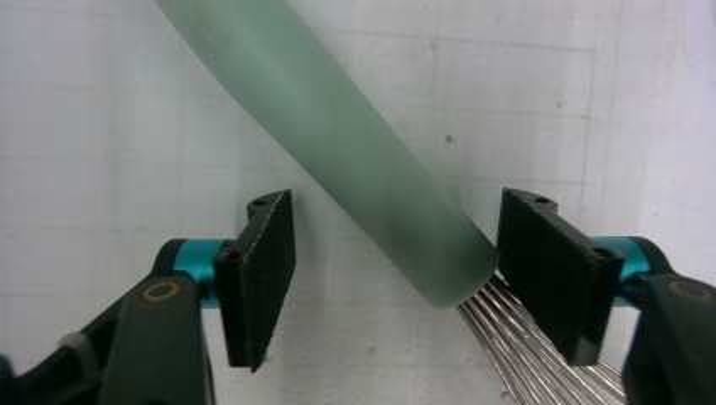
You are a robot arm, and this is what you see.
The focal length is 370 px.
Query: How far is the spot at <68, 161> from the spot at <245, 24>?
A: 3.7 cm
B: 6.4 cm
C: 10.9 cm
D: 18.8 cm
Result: B: 6.4 cm
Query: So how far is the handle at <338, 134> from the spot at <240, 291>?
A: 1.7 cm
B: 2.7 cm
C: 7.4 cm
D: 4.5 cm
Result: D: 4.5 cm
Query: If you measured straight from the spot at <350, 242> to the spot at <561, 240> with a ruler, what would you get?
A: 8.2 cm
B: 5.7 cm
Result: B: 5.7 cm
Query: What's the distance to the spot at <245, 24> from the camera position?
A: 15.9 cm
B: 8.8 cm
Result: B: 8.8 cm
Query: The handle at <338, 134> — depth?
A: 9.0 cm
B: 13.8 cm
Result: A: 9.0 cm
